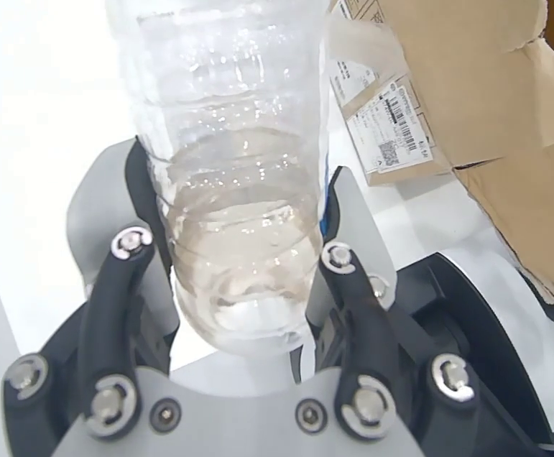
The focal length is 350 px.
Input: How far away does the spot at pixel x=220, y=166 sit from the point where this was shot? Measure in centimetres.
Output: 9.7 cm
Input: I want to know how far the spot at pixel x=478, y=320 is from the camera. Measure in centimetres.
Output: 86.7 cm
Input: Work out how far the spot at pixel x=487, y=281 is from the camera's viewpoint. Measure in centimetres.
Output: 85.7 cm
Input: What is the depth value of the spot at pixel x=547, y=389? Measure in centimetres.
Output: 84.9 cm
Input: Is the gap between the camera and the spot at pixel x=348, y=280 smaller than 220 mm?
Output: yes
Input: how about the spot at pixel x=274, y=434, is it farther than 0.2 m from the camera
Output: no
